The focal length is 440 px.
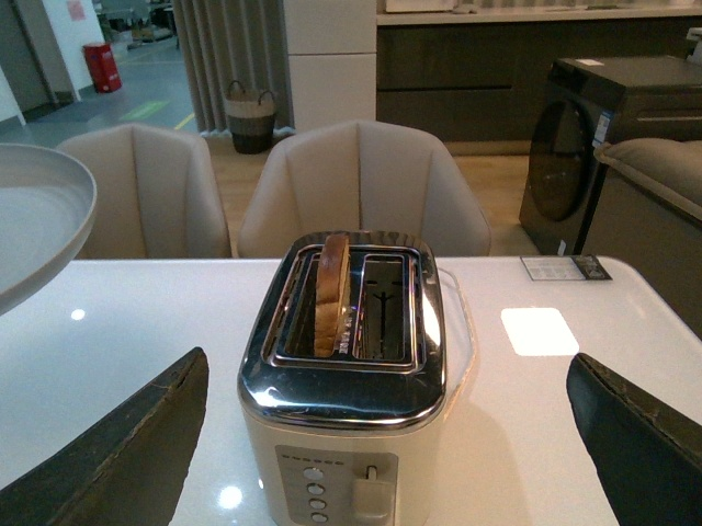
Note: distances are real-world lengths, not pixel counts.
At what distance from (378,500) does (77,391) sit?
1.385 ft

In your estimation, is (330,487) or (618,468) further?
(330,487)

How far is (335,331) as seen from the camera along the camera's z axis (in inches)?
13.59

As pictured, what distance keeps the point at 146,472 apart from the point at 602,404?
8.7cm

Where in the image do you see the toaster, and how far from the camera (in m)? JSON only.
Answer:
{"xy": [346, 404], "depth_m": 0.283}

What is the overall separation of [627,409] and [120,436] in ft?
0.294

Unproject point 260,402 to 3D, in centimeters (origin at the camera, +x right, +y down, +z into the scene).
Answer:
(-6.0, 8.9, 28.8)

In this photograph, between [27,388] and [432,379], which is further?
[27,388]

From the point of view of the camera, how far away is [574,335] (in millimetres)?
616

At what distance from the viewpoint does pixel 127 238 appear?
98.9cm

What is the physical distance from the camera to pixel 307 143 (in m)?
0.891

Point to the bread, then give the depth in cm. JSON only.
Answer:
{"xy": [332, 289], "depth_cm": 34.5}

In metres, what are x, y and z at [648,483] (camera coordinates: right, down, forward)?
(0.053, 0.038, 0.077)

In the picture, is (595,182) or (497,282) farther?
(595,182)

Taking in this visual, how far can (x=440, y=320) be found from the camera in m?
0.356

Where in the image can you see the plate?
(40, 219)

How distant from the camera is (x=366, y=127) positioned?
3.004 ft

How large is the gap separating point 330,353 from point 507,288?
17.70 inches

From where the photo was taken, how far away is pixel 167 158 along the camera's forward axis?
932 millimetres

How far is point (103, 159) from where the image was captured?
93.9 centimetres
